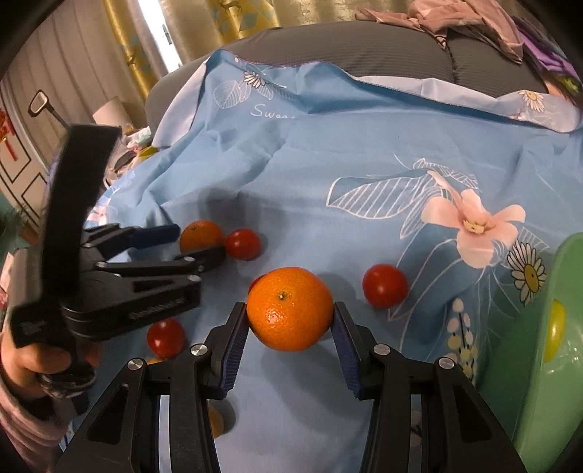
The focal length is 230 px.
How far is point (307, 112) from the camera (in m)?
0.362
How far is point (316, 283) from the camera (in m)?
0.107
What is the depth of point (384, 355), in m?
0.070
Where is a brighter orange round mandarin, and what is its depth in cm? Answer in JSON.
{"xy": [290, 304], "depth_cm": 9.7}
